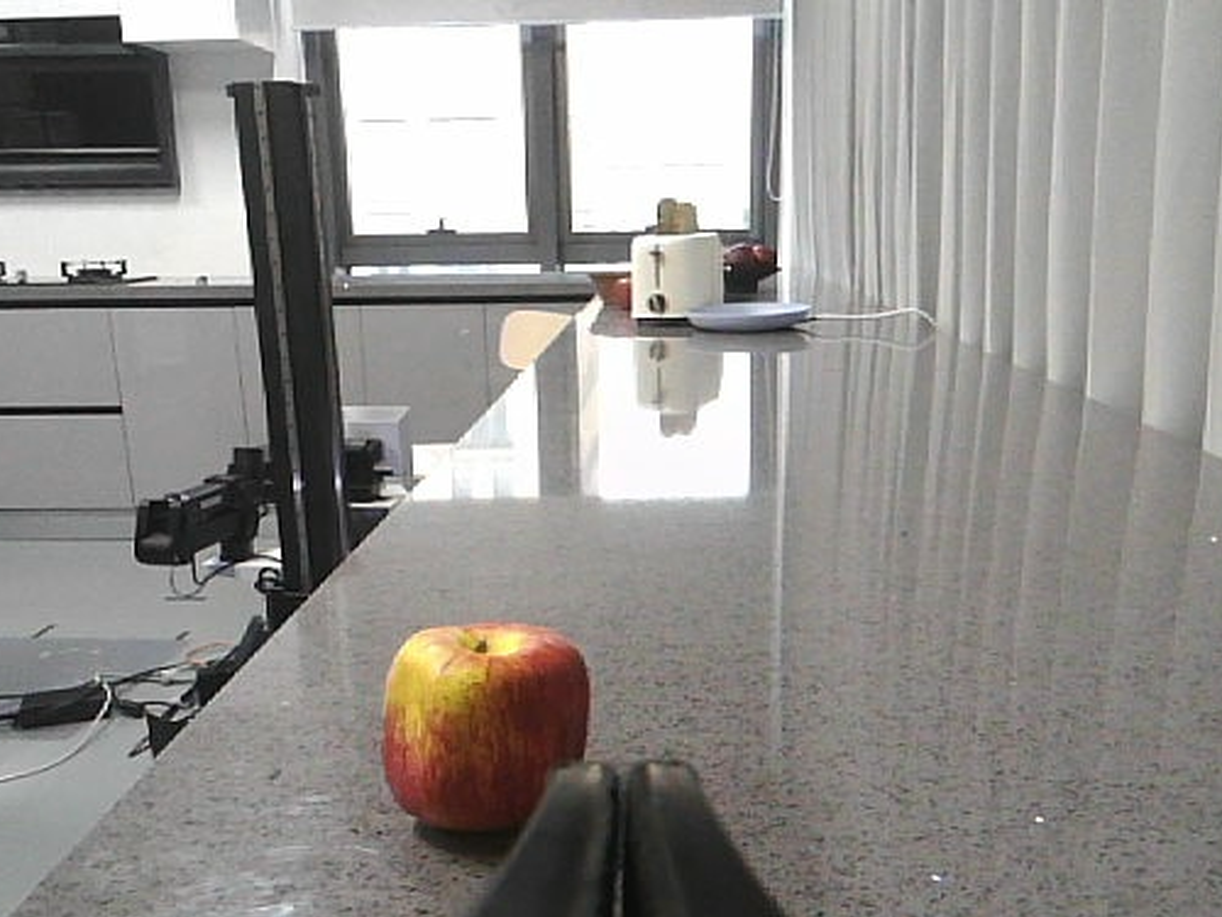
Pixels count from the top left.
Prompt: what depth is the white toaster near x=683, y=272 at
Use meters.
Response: 2.334 meters

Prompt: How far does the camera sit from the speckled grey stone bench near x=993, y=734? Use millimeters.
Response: 493 millimeters

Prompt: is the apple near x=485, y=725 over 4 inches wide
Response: no

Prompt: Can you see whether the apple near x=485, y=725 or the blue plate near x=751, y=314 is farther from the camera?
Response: the blue plate

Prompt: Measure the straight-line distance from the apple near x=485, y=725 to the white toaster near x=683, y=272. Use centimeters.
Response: 203.8 centimeters

